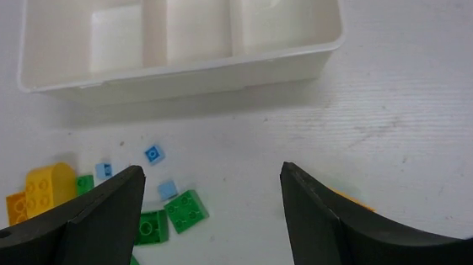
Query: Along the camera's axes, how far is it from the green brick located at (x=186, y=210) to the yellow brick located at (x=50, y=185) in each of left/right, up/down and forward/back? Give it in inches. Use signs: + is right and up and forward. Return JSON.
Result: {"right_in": -5.4, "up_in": 0.9, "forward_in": 0.3}
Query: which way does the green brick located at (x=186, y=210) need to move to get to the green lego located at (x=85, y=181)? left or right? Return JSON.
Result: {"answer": "left"}
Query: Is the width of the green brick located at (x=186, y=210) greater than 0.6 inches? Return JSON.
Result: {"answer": true}
